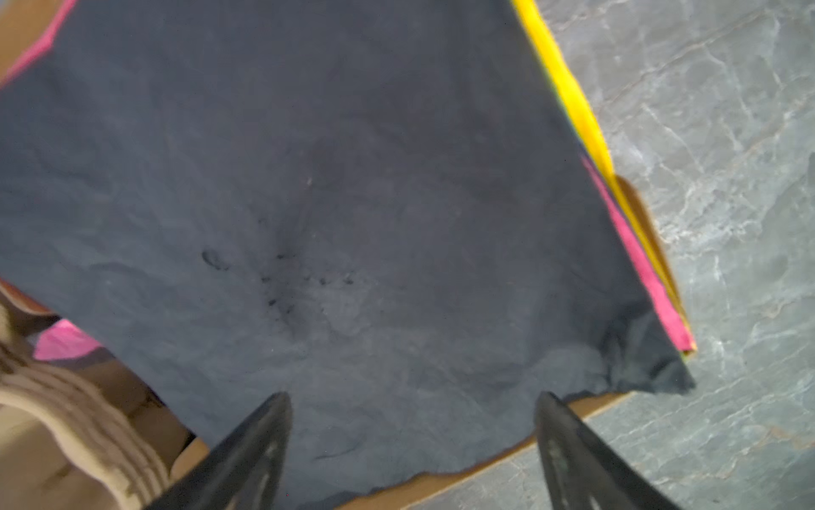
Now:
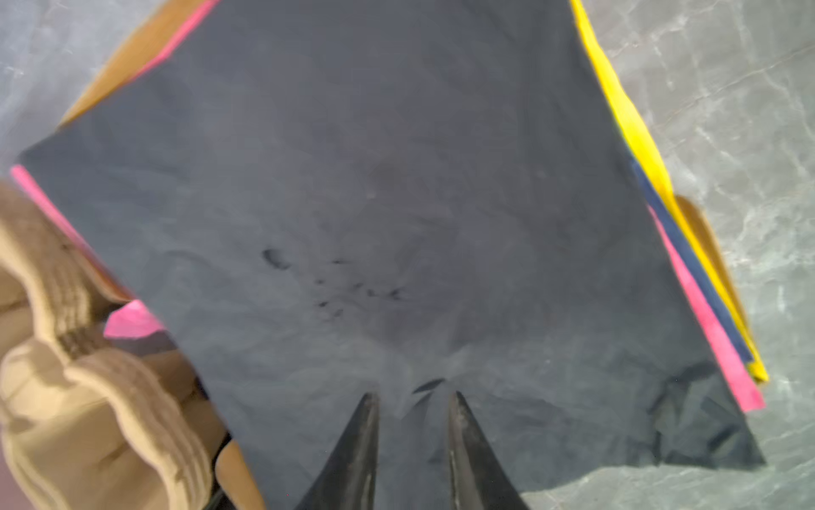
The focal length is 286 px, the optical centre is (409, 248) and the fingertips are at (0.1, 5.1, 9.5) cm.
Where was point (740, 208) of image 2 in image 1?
[682, 183]
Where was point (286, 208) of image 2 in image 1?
[217, 205]
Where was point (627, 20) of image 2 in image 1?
out of view
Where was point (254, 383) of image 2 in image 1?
[213, 391]
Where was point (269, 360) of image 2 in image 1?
[225, 365]
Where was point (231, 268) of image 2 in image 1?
[168, 275]
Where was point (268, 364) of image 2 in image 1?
[224, 369]
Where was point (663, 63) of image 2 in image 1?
[611, 37]
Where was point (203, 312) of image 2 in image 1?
[143, 324]
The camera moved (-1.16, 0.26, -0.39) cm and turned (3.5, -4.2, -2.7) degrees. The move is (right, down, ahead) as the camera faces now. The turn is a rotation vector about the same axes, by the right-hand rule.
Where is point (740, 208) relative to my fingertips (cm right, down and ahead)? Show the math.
In image 1: (682, 183)
Lens distortion: small
Corrected for the turn = (682, 183) rotated by (-3.5, 4.2, 2.7) degrees = (724, 211)
Disparity in x = 724 - 740 = -16 px
Pixels from centre = 724 - 409 = 315 px
Depth = (focal length · move right - pixels from centre · move ahead) / disparity = (286 · (-1.16) - 315 · (-0.39)) / (-16) = (-331.76 - (-122.85)) / (-16) = -208.91 / (-16) = 13.1 cm
Right of the camera = (x - centre x) · depth / focal length = (740 - 409) · 13.1 / 286 = 15.2 cm
Down from the camera = (y - centre y) · depth / focal length = (208 - 248) · 13.1 / 286 = -1.8 cm
Offset = (right, down, depth) - fingertips = (15.2, -1.8, 13.1) - (0.1, 5.1, 9.5) = (15.1, -6.9, 3.6) cm
Between the fingers? no
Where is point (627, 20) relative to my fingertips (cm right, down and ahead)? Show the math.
In image 1: out of view, so can't triangulate
Depth by eye ≈ 12.4 cm
Right of the camera ≈ 9.5 cm
Down from the camera ≈ -9.2 cm
Offset = (right, down, depth) - fingertips = (9.5, -9.2, 12.4) - (0.1, 5.1, 9.5) = (9.4, -14.3, 2.9) cm
Between the fingers? no
